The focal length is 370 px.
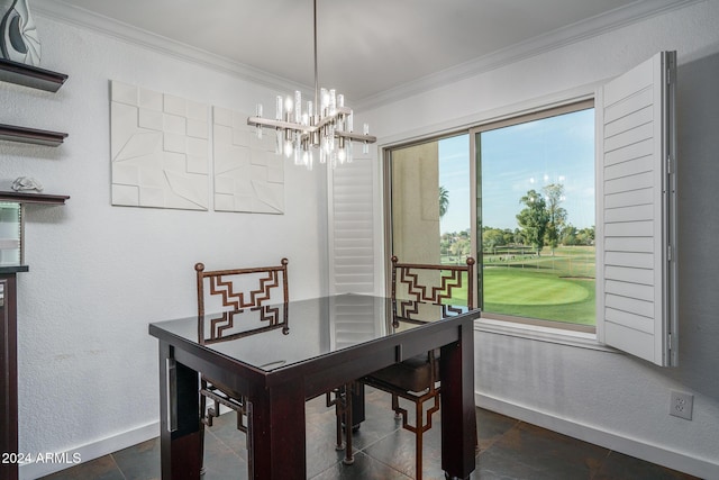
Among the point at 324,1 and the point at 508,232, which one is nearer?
the point at 324,1

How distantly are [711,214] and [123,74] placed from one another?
3260mm

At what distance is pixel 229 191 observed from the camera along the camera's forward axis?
2.63 metres

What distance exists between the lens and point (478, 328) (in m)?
2.64

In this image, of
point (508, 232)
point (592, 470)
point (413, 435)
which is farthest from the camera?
point (508, 232)

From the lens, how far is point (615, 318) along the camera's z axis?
201 centimetres

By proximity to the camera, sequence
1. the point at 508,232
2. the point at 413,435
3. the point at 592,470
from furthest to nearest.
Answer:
the point at 508,232, the point at 413,435, the point at 592,470

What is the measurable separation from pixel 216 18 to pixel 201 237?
4.37 ft

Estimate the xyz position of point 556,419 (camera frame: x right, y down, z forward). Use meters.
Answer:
(1.21, 1.11, 2.27)

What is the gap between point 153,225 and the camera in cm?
229

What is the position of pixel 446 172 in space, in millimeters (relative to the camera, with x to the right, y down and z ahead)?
(710, -549, 3000)

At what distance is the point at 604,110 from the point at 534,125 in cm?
47

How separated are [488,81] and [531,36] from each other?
382 millimetres

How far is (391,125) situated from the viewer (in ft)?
10.5

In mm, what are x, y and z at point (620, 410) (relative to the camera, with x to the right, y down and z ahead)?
(1458, 953, 2055)

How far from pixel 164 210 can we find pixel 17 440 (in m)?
1.32

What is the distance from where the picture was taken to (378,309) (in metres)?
1.99

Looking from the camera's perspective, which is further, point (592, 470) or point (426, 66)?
point (426, 66)

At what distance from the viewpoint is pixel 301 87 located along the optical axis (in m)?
3.06

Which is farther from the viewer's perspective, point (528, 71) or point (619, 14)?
point (528, 71)

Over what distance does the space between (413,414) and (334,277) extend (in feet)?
4.22

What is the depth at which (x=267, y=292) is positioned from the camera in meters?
2.31

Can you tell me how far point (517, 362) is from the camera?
8.09ft
